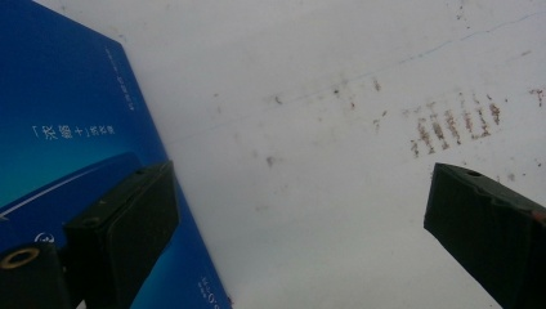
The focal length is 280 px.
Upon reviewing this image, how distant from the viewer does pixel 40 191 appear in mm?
110

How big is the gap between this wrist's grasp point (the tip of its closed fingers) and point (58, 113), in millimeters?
117

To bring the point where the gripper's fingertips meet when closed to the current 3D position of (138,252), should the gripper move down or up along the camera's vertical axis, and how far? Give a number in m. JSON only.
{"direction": "down", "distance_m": 0.018}

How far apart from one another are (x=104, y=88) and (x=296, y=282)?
8.43 inches

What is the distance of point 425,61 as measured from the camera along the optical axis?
216 mm

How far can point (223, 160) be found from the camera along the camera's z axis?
0.234 metres

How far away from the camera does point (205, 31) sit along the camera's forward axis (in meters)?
0.221

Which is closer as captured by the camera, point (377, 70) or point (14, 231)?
point (14, 231)

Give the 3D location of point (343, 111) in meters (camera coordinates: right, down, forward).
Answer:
(0.056, -0.035, 0.224)

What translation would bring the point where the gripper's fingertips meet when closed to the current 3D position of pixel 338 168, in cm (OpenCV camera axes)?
(4.4, 0.3, 11.7)

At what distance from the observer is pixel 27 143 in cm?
11.2

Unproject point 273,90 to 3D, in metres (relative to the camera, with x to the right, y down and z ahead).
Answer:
(0.000, -0.051, 0.224)

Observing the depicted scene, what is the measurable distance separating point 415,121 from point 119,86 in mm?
224

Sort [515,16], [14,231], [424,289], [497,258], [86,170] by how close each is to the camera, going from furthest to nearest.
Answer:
[424,289], [515,16], [86,170], [14,231], [497,258]

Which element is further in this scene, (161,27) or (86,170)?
(161,27)

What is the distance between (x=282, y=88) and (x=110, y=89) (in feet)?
0.402

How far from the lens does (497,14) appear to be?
0.683 ft

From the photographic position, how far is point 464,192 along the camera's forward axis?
7.8cm

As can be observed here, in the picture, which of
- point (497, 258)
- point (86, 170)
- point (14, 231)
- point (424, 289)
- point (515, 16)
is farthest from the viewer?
point (424, 289)

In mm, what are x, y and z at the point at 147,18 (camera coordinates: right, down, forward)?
(-100, -109, 221)

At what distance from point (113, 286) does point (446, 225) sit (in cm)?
9.3

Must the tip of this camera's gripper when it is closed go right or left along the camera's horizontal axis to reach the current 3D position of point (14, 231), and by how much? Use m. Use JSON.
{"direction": "left", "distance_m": 0.100}

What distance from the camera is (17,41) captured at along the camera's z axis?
0.124 meters

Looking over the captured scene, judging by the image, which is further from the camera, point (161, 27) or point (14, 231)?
point (161, 27)

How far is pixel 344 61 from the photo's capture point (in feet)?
0.717

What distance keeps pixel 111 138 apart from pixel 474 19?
26.9cm

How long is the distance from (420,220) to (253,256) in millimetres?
146
